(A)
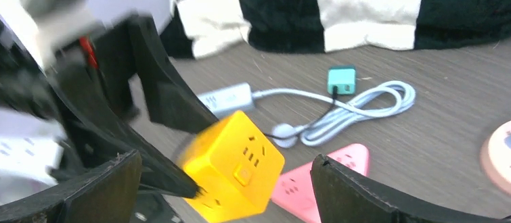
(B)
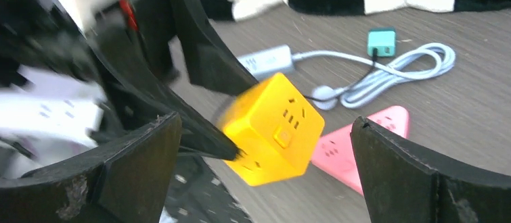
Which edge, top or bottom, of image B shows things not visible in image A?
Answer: Bottom
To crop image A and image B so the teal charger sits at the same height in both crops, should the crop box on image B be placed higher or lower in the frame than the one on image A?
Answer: Higher
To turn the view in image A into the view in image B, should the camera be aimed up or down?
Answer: Down
